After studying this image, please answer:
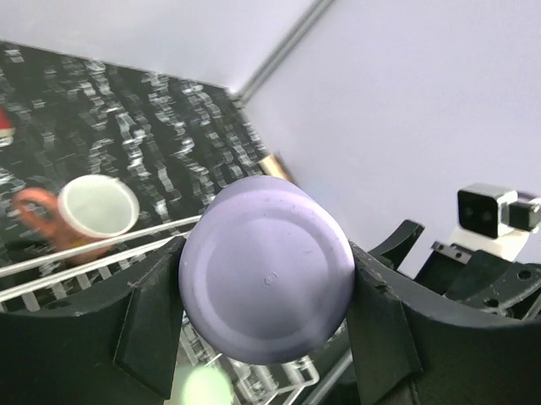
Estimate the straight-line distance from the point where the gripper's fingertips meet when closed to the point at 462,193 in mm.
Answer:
229

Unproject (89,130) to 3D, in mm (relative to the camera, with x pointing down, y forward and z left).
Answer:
(-125, 543, 303)

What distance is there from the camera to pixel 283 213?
10.7 cm

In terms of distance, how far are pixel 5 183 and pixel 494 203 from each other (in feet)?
1.776

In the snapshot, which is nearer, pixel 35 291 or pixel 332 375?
pixel 35 291

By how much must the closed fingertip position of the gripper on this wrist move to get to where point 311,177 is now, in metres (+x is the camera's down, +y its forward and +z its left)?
(-0.097, 0.767, -0.112)

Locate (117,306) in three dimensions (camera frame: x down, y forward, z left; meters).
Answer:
(0.023, 0.075, 0.035)

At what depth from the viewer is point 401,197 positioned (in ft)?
2.581

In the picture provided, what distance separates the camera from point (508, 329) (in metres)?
0.044

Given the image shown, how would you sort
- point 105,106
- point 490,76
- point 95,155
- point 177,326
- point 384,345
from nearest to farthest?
point 384,345
point 177,326
point 95,155
point 105,106
point 490,76

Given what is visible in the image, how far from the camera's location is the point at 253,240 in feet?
0.351

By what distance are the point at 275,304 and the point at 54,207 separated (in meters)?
0.344

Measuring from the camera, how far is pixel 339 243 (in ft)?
0.361

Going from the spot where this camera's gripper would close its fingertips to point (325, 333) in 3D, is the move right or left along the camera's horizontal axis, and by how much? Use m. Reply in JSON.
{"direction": "right", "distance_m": 0.020}

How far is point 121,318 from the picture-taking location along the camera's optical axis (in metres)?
0.074

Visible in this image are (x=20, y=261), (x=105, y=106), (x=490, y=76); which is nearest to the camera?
(x=20, y=261)

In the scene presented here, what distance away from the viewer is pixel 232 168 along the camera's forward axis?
745 millimetres

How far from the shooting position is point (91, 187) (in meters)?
0.383

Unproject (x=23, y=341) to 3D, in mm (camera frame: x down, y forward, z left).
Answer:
(20, 48, 36)

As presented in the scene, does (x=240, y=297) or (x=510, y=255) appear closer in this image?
(x=240, y=297)

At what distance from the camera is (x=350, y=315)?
4.86 inches

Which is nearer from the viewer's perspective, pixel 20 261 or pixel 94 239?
pixel 94 239

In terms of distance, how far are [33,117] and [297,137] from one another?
0.614 m

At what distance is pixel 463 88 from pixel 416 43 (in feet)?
0.473

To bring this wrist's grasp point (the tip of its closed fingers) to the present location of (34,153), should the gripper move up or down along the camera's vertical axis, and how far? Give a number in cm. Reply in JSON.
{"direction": "up", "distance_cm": 9.2}

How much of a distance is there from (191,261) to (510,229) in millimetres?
283

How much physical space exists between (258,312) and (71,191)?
0.335 meters
